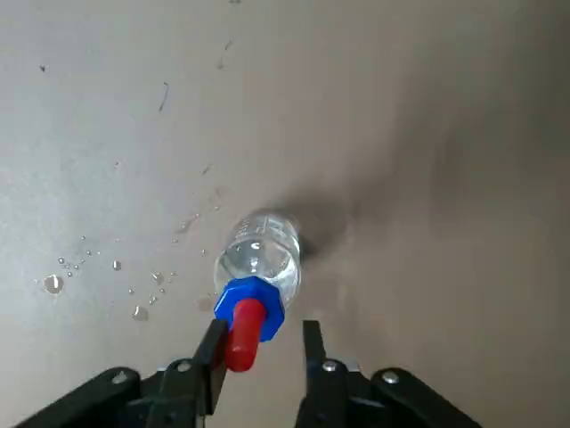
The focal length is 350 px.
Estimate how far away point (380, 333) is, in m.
0.299
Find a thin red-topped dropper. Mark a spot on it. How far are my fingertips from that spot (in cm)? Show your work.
Where the fingertips would meet: at (267, 336), depth ≈ 15.6 cm
Thin red-topped dropper: at (250, 312), depth ≈ 15.8 cm
Ahead = object depth − fingertip depth = 15.8 − 15.6 = 0.2 cm
Right of the fingertips ≈ -0.8 cm
Down from the fingertips ≈ -1.0 cm
Distance = √(ahead² + right² + down²) = √(0.2² + (-0.8)² + (-1.0)²) = 1.3 cm
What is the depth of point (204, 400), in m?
0.112
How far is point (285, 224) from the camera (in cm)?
26.0
